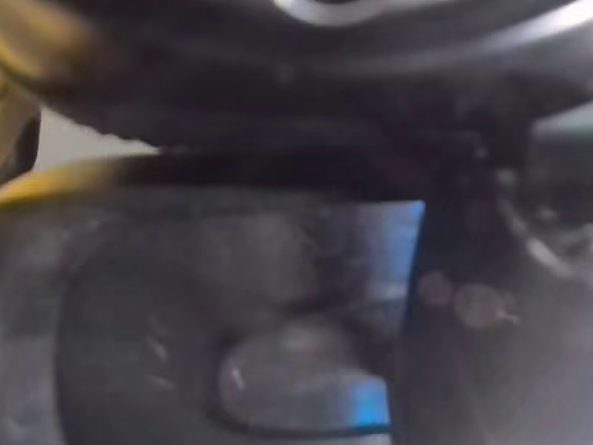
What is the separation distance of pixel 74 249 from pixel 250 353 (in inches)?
1.15

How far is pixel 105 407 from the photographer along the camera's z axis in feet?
0.194

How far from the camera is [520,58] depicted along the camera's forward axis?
0.043m

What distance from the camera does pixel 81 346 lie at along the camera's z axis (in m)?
0.059

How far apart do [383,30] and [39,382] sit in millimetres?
62

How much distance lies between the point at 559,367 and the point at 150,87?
5.3cm

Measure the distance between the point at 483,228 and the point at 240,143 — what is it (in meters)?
0.031

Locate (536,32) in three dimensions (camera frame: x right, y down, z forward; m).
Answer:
(0.024, -0.019, 0.043)

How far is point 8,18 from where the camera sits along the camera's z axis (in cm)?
4.6

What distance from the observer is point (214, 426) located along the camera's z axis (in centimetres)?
6.3

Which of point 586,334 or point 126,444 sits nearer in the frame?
point 586,334

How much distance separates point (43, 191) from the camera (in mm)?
54

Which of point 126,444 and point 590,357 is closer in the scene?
point 590,357

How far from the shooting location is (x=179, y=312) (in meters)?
0.061

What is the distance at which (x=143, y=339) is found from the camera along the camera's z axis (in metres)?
0.061

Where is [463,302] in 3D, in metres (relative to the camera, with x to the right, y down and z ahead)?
(0.018, 0.009, 0.044)

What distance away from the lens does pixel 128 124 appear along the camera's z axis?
5.2cm

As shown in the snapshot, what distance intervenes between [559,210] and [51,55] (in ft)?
0.183

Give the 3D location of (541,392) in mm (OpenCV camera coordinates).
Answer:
(26, 18, 41)

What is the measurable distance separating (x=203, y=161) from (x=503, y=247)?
37 millimetres
